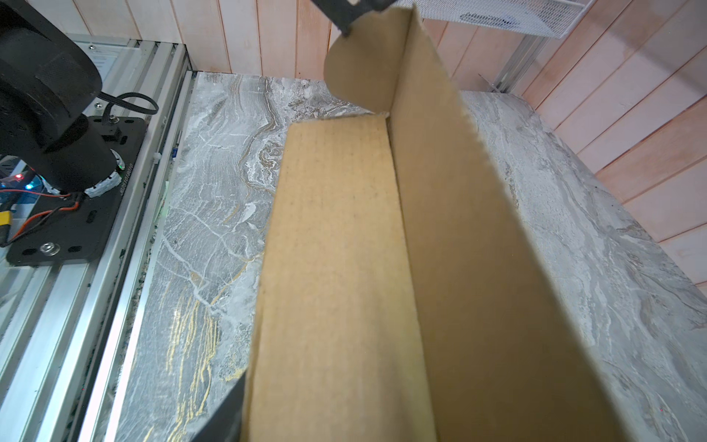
Operator: Depth reading at the spot at (x=239, y=172) in cm?
Robot: Approximately 33.0 centimeters.
Operator: Tell me whether the spot at (x=601, y=357) is closer to the camera than the spot at (x=493, y=44). (yes/no)
Robot: Yes.
Operator: I'm trying to figure out how much farther back the spot at (x=279, y=138) is than the spot at (x=173, y=210). Any idea in cm?
Robot: Approximately 9.1 centimeters.
Operator: How far does the camera sit from the spot at (x=70, y=254) in cm?
Robot: Approximately 23.6 centimeters.
Operator: From the camera's point of view, is the spot at (x=180, y=419) more than 40 centimeters away? (yes/no)
Robot: No.
Operator: Could you tell me how far apart the spot at (x=279, y=138) and the spot at (x=70, y=254) really are in cm?
Robot: Approximately 26.1 centimeters.
